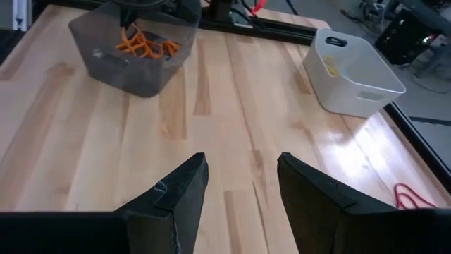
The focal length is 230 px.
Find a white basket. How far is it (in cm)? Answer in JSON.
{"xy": [356, 84], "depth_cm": 39.7}
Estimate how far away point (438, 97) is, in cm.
252.1
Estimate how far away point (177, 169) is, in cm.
8.4
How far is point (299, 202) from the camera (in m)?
0.083
